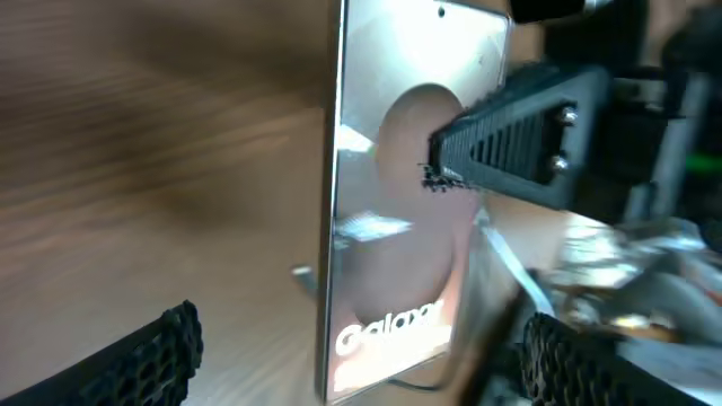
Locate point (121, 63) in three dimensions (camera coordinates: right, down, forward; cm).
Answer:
(-20.1, -11.6, 30.1)

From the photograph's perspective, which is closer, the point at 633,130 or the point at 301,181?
the point at 633,130

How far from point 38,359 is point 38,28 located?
0.770 ft

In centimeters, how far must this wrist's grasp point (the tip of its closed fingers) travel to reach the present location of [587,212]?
12.5

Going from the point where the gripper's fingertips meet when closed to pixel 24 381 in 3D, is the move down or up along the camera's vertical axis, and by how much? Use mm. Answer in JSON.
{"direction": "down", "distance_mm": 75}

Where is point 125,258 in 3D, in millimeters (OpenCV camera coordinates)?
(-177, 41, 270)

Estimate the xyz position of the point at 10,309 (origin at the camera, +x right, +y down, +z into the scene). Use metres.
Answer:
(-0.219, 0.066, 0.225)

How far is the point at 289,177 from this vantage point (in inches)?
14.89

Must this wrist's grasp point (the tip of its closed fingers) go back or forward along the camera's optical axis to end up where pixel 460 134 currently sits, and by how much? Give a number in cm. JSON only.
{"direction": "forward", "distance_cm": 4.0}

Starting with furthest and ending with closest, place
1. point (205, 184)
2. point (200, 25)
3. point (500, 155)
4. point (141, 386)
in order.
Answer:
1. point (200, 25)
2. point (205, 184)
3. point (500, 155)
4. point (141, 386)

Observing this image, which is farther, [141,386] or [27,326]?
[27,326]

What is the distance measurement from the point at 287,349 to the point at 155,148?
0.683ft

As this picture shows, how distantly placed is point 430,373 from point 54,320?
14.48 inches

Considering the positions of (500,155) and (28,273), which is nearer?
(500,155)

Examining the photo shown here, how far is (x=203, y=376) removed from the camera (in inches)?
11.17

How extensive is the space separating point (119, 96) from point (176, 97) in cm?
4.4

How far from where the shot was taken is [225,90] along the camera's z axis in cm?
35.5

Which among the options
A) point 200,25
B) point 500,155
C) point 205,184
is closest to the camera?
point 500,155

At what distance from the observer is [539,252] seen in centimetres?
68.4

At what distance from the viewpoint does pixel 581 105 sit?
15.1cm

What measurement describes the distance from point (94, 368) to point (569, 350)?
0.299ft

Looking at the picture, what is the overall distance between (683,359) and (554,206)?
332 mm

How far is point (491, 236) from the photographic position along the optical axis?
58.9 cm

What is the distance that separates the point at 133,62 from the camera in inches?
12.11

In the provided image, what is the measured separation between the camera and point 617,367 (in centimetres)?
6.6

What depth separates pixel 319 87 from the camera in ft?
1.430

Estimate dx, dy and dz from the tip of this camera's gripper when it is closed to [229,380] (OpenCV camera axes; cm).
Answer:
(-10.8, 11.0, 20.0)
